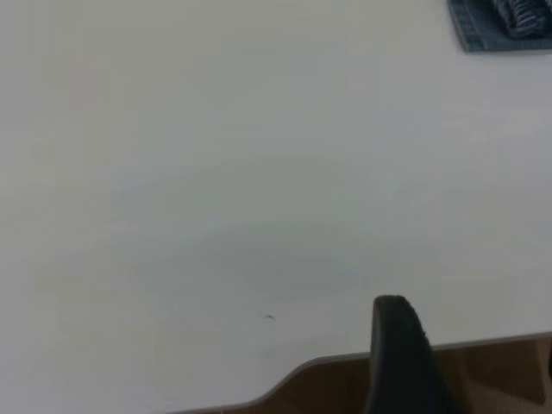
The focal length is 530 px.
- Please tell me the depth of the spot at pixel (235, 78) as seen from the camera. I need it in centimetres. No need to be exact.
- 49cm
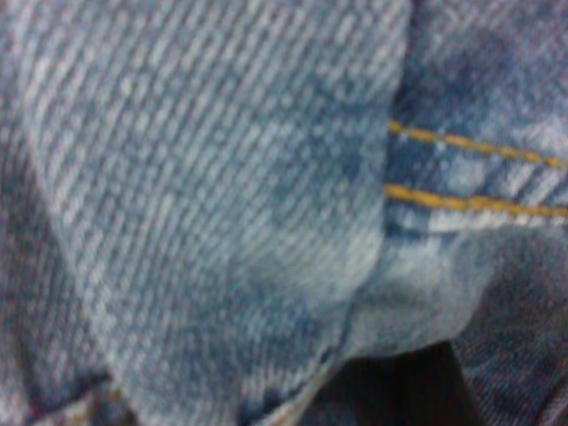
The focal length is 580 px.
- Please tell me the depth of the spot at pixel (426, 371) as seen from the camera. I need it in centimetres. No need to be exact.
- 9cm
